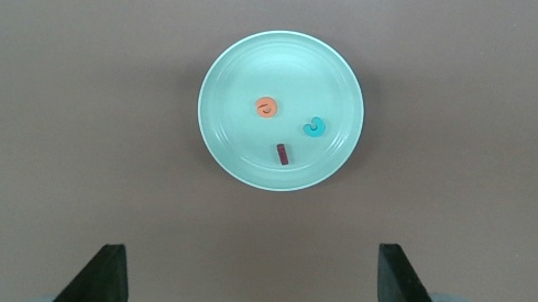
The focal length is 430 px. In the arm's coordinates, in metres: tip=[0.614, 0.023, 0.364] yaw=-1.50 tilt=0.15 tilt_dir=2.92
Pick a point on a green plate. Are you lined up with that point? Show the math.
Green plate: pixel (285, 66)
Going straight down, the gripper lands at: (284, 75)
Error right in the image ≈ 0.002 m
Error up in the image ≈ 0.012 m
Image right, in the arm's axes = (cos(yaw), sin(yaw)) = (cos(-1.50), sin(-1.50)) = (0.071, -0.997)
Image up, in the arm's axes = (-sin(yaw), cos(yaw)) = (0.997, 0.071)
Move = error right · image right + error up · image up = 0.002 · (0.071, -0.997) + 0.012 · (0.997, 0.071) = (0.012, -0.001) m
New position = tip + move = (0.614, 0.023) + (0.012, -0.001) = (0.626, 0.022) m
Distance to move = √(0.012² + (-0.001)²) = 0.012 m
Lined up (within 0.02 m)? 0.012 < 0.02, so yes
